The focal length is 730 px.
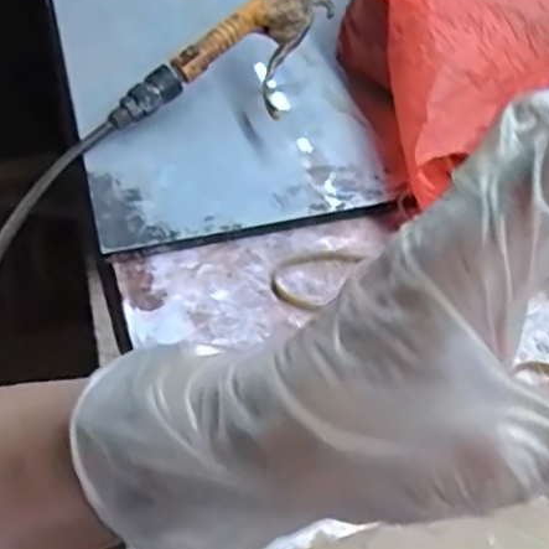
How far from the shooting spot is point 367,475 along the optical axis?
0.168 meters

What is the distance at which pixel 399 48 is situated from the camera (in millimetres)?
534

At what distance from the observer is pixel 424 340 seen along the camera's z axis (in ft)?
0.549

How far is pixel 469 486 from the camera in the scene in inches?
6.39

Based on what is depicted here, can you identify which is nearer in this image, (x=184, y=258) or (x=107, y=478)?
(x=107, y=478)

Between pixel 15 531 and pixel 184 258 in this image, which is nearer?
pixel 15 531

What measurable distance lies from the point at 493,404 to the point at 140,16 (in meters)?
0.617

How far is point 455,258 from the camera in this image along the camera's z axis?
0.168 m

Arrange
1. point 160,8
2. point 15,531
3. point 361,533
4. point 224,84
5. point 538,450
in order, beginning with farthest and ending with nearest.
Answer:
point 160,8 > point 224,84 > point 361,533 > point 15,531 > point 538,450

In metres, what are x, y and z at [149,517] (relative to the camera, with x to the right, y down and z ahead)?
(-0.035, 0.067, 0.207)

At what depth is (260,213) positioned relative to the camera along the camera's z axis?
0.500 m

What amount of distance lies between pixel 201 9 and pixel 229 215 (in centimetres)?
30.5

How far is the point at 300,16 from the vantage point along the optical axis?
558mm

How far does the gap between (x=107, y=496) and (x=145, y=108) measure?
38.5cm

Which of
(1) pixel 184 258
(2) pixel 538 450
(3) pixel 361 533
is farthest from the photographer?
(1) pixel 184 258

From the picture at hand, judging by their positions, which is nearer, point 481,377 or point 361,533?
point 481,377

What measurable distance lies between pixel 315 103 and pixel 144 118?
5.48 inches

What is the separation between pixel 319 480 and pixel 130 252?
1.077 feet

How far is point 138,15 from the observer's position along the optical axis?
2.261 feet

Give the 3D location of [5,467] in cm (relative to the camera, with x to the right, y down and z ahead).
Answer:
(-8.2, 5.9, 22.7)

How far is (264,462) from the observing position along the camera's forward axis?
18.0cm

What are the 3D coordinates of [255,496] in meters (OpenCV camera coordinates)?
(-0.005, 0.055, 0.186)

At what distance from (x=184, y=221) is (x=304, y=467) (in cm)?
33.3
